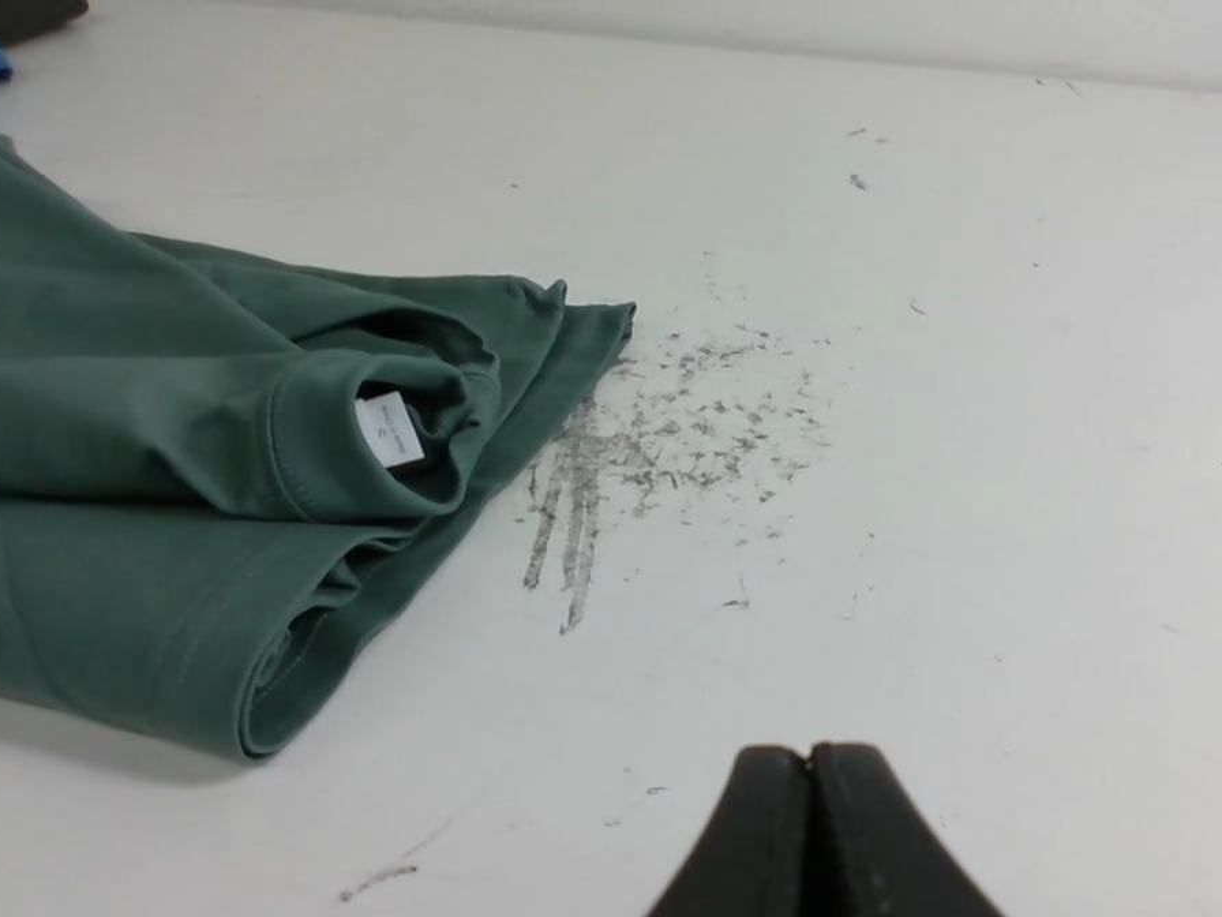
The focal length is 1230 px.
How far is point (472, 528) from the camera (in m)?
0.375
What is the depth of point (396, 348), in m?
0.393
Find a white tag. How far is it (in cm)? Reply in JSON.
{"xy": [389, 429], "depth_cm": 34.4}
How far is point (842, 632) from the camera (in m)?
0.344
